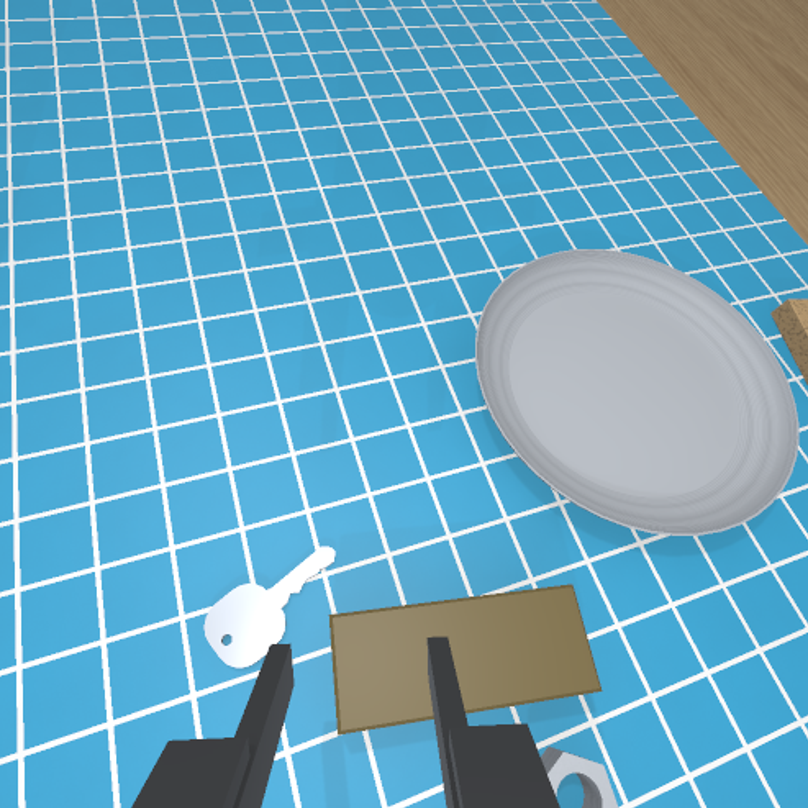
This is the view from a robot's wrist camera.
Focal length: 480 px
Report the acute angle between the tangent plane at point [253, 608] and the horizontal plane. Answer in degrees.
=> 0°
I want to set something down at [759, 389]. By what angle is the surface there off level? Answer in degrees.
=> 26°
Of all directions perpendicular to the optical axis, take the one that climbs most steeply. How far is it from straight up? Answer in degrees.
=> 59°
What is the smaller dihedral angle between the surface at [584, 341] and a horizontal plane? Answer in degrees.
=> 0°
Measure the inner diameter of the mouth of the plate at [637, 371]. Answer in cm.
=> 17 cm
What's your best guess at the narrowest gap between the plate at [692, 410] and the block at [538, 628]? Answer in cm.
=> 3 cm
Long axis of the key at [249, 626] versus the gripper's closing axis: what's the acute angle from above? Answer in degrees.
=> 40°
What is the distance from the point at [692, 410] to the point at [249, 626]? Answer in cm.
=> 24 cm
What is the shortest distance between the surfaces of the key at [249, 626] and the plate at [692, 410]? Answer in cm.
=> 9 cm
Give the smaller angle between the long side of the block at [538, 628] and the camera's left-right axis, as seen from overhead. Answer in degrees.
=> 8°
